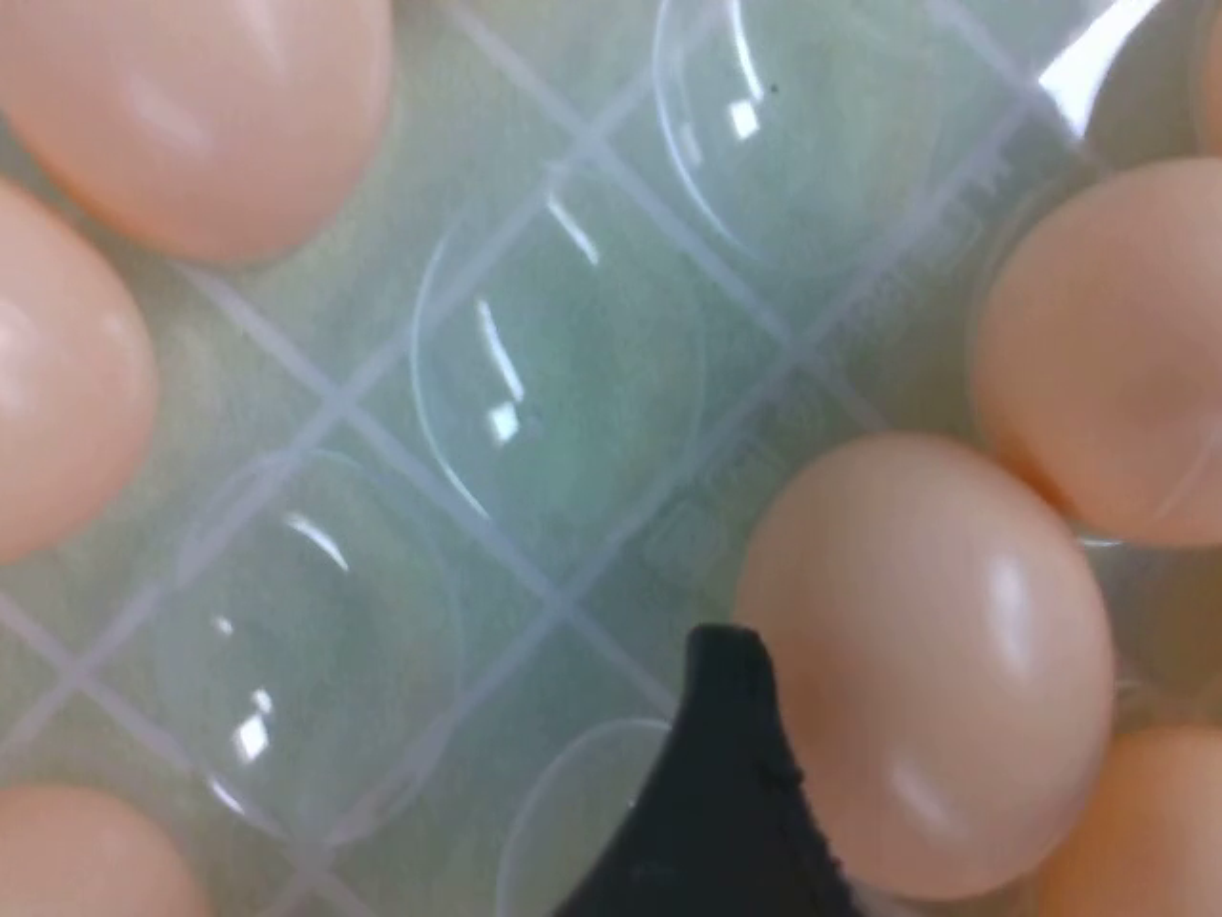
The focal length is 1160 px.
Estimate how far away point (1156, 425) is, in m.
0.127
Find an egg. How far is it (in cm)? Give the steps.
Position in the image: (936, 660)
Endpoints: (852, 443), (1025, 872)
Size in pixels = √((1025 − 852)² + (872 − 443)²) = 463 px
Actual size ≈ 5.1 cm
Distance = focal length × actual size / size in pixels = 1160 × 5.1 / 463 = 12.8 cm
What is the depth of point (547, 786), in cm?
15.9
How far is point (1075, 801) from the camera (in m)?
0.129
